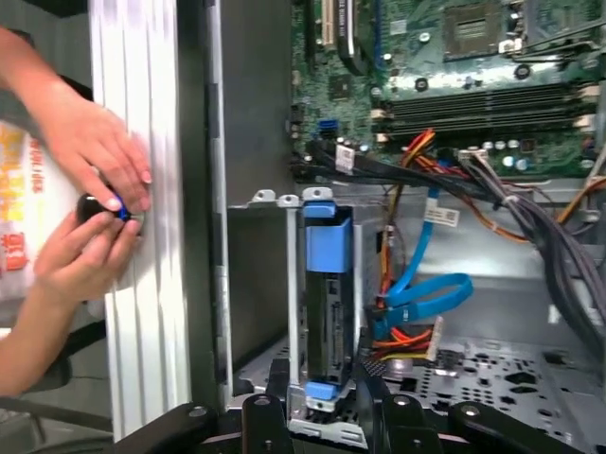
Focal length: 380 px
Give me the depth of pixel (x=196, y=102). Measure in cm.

21.9 cm

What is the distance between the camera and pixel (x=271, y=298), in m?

0.325 m

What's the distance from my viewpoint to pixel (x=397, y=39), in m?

0.321 m

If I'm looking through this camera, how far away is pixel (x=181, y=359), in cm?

46.7 cm

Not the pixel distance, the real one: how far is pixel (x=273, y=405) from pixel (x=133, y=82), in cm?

46.9 cm

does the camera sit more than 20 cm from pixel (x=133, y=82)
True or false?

true

